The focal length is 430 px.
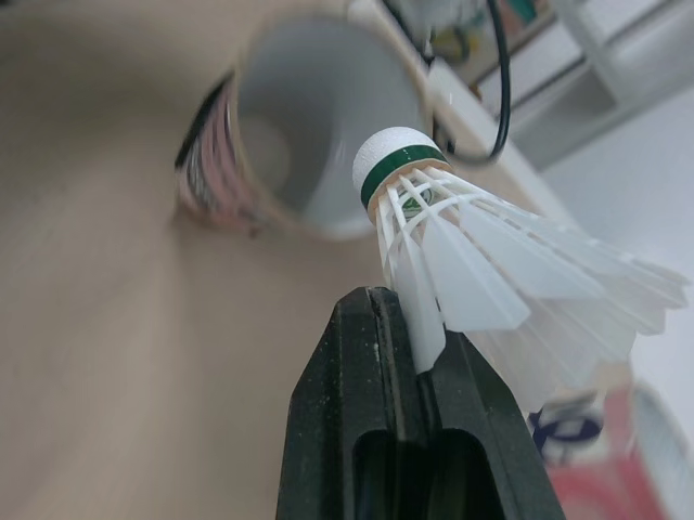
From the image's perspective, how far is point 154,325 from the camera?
0.196 m

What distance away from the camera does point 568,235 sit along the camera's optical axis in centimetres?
8.1

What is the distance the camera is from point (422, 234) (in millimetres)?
88

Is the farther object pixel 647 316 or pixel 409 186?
pixel 409 186

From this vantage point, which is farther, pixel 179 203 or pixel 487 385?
pixel 179 203

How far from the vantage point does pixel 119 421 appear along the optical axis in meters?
0.171

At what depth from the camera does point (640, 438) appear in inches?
7.97

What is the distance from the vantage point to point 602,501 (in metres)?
0.184

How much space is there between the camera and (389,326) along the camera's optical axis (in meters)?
0.071

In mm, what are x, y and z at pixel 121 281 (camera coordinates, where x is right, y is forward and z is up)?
(-105, 194, -9)

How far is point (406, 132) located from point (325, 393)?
7.8 centimetres

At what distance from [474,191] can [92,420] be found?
0.551ft

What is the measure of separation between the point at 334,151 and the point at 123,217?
110mm

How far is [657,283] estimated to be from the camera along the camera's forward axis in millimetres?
75

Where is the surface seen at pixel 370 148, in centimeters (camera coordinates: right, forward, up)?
(0.6, 11.3, 3.0)

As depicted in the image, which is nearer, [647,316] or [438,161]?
[647,316]

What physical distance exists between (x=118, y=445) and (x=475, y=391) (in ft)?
0.536
